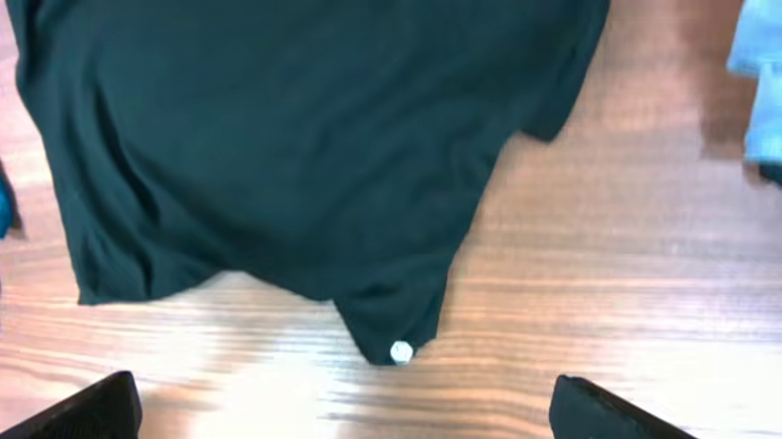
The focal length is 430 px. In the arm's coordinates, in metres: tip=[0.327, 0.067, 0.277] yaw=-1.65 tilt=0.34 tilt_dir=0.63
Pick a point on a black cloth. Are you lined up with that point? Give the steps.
Black cloth: pixel (274, 132)
Spot straight below the gripper: (430, 225)
Error right in the image ≈ -0.147 m
Error up in the image ≈ 0.077 m
Image right, in the arm's axes = (cos(yaw), sin(yaw)) = (cos(-1.65), sin(-1.65)) = (-0.079, -0.997)
Image up, in the arm's axes = (-sin(yaw), cos(yaw)) = (0.997, -0.079)
Move = error right × image right + error up × image up = -0.147 × (-0.079, -0.997) + 0.077 × (0.997, -0.079) = (0.088, 0.140) m
Target = tip + move = (0.327, 0.067) + (0.088, 0.140) = (0.415, 0.207) m
Distance to move = √(0.088² + 0.140²) = 0.165 m
Lined up (within 0.02 m)? 0.165 ≥ 0.02, so no
